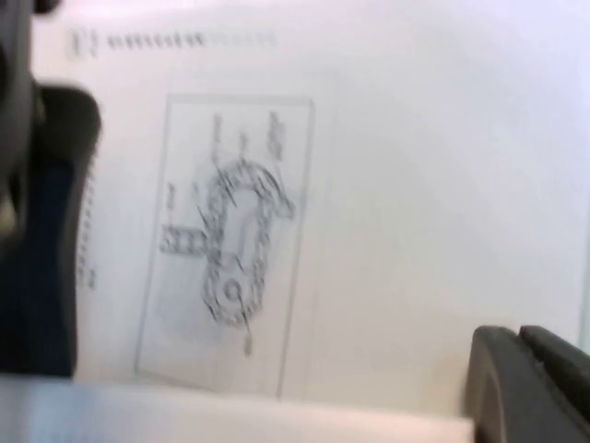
* **the point at [560, 103] depth from viewpoint (inches):** 5.2
* **the point at [581, 254] range from camera (inches):** 4.9
* **camera-to-point at [460, 113] distance (inches):** 5.5
* **farther from camera (the point at [327, 51] vs the point at [544, 114]):** point at [327, 51]
